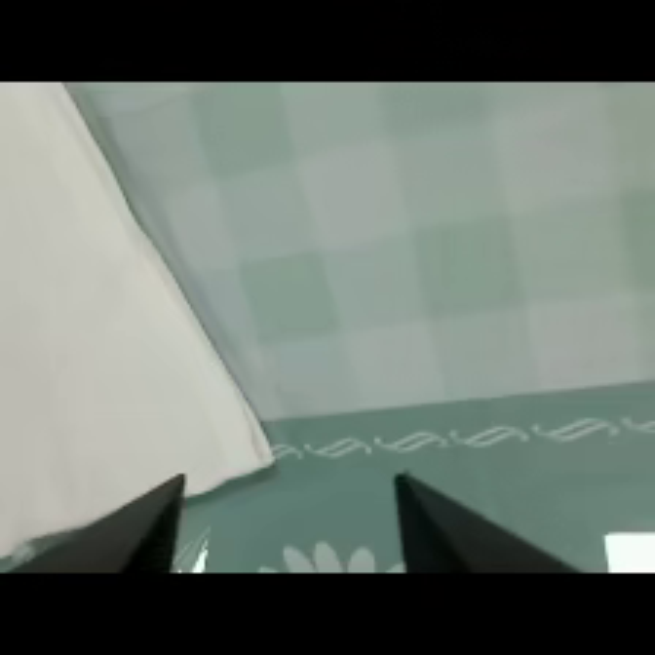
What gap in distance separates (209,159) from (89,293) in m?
0.097

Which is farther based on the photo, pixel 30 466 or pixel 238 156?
pixel 30 466

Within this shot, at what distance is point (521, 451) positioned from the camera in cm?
31.2

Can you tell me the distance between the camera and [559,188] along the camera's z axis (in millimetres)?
275

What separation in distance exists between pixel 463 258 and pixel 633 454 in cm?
11.5

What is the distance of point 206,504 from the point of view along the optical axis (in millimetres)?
377

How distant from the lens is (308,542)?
0.365 metres

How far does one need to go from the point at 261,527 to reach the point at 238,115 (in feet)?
0.703

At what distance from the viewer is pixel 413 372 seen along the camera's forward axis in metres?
0.315

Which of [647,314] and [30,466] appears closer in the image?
[647,314]

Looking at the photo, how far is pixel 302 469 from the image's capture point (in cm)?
35.0

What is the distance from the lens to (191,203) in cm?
31.8

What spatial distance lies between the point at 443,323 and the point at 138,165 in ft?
0.527

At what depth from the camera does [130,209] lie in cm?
32.6

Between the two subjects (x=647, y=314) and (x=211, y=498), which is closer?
(x=647, y=314)

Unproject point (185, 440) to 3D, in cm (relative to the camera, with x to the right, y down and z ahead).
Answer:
(-5.3, 4.1, 36.5)

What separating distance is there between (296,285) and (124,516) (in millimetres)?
179

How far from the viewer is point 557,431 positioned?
30.5 cm

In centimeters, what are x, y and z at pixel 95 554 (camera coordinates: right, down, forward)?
(-3.9, 3.9, 13.8)

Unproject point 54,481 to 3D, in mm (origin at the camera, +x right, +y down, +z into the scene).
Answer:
(-138, 70, 403)

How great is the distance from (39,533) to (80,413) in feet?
0.323
